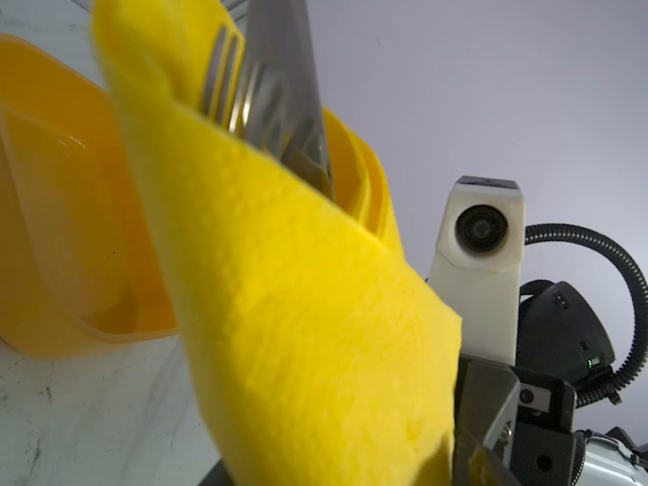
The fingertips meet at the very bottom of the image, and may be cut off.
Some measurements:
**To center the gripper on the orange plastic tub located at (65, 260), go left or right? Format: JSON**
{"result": "left"}

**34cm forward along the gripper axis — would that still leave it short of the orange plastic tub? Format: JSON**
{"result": false}

